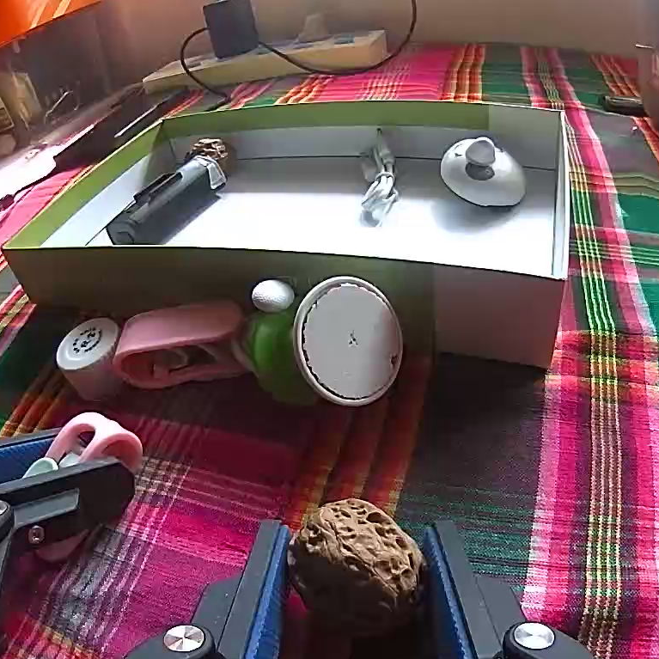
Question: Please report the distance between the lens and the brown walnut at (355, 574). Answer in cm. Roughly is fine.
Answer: Roughly 10cm.

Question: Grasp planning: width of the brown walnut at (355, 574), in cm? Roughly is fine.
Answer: About 3cm.

